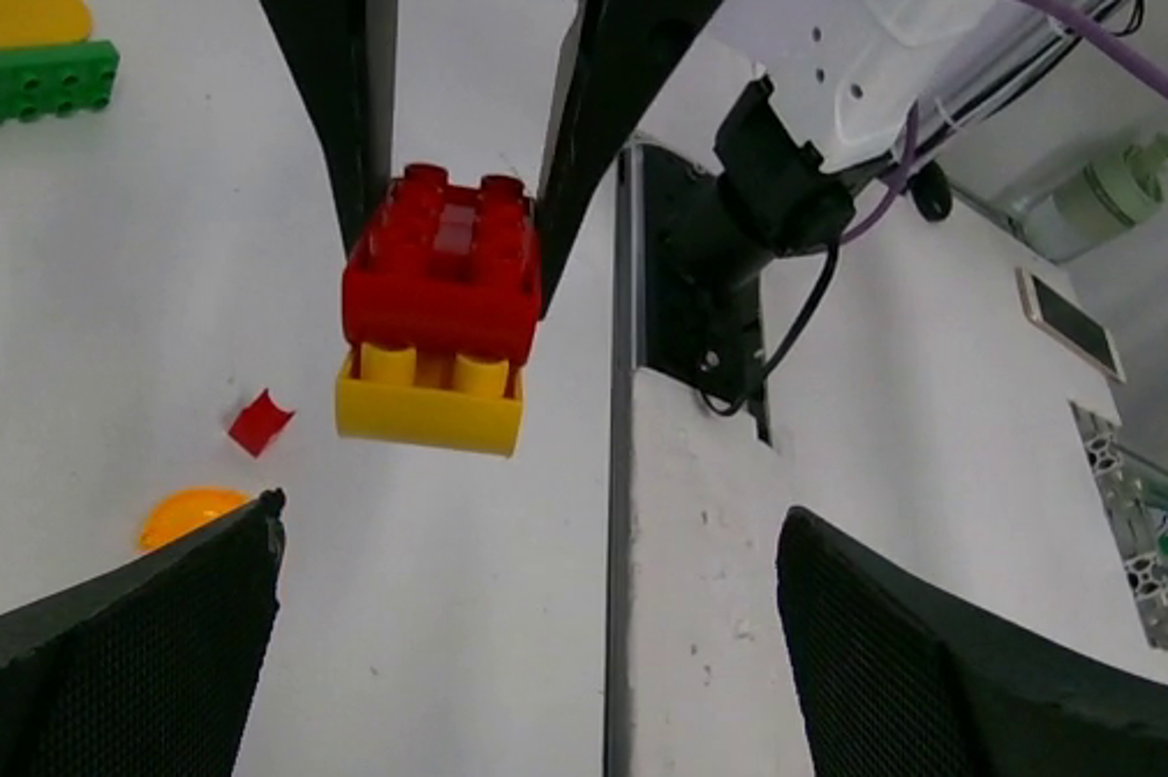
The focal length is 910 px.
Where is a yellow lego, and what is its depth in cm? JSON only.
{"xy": [412, 396], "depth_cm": 15.2}
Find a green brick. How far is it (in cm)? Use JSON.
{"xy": [1, 84], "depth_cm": 36.5}
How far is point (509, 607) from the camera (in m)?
0.41
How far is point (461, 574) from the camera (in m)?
0.40
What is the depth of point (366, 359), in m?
0.15
